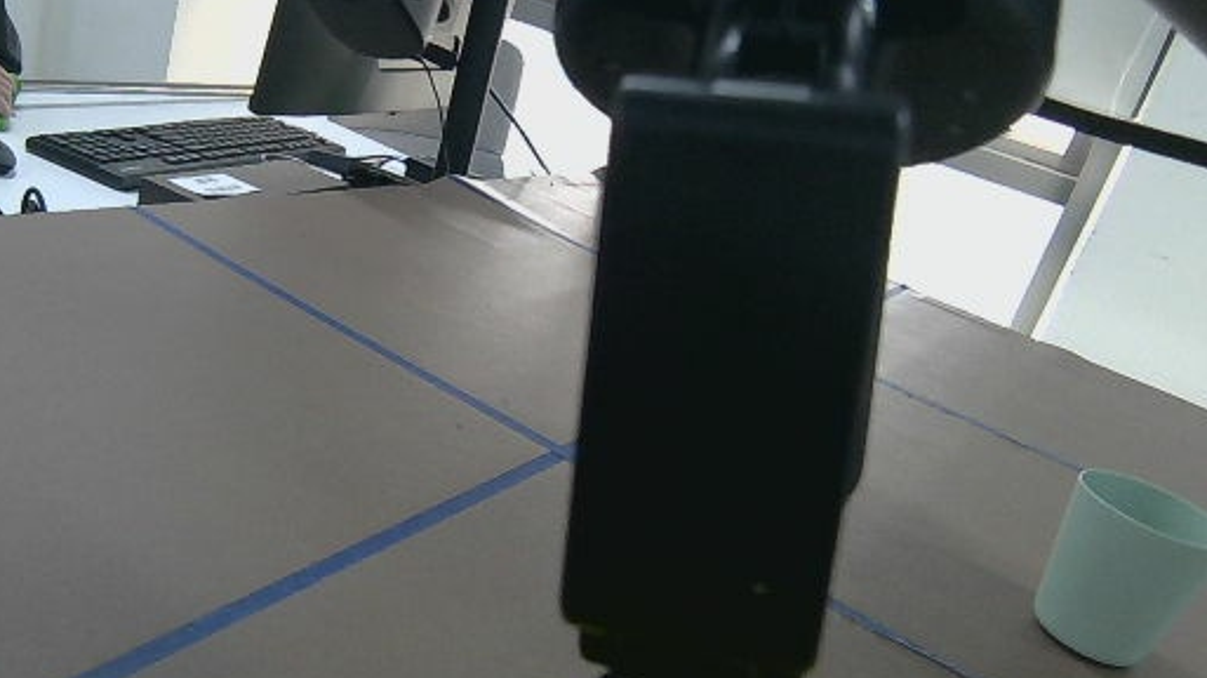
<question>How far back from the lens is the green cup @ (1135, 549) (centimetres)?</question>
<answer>55.1 cm</answer>
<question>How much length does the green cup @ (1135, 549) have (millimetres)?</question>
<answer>102 mm</answer>
